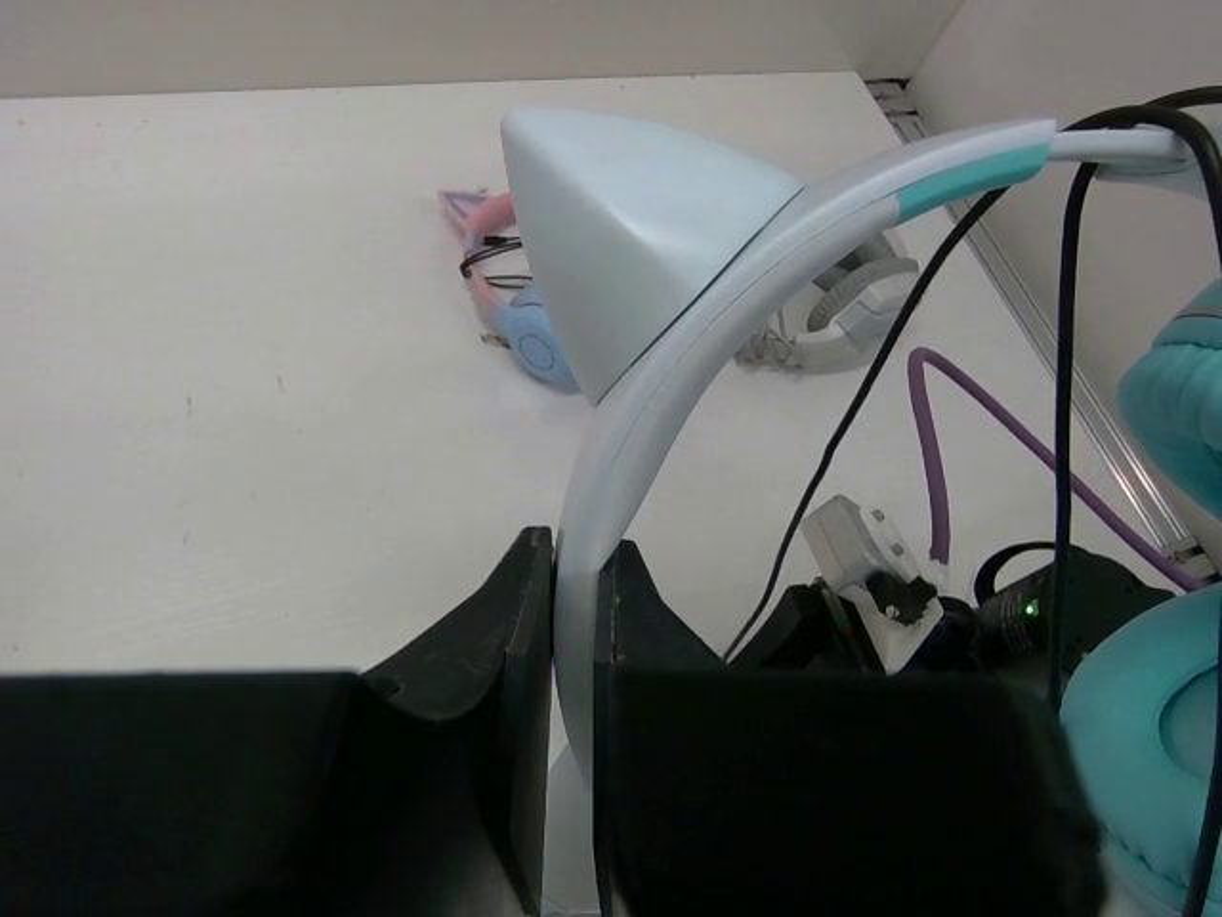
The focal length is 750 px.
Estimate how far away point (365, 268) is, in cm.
62.5
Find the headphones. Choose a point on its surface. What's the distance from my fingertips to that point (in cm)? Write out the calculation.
Where the fingertips would meet: pixel (580, 549), depth ≈ 14.9 cm
Headphones: pixel (833, 333), depth ≈ 64.0 cm
Ahead = object depth - fingertip depth = 64.0 - 14.9 = 49.1 cm
Right of the fingertips ≈ 19.6 cm
Down from the fingertips ≈ -12.9 cm
Straight-line distance = sqrt(ahead^2 + right^2 + down^2) = sqrt(49.1^2 + 19.6^2 + (-12.9)^2) = 54.4 cm
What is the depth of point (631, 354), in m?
0.12
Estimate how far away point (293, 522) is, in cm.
52.2
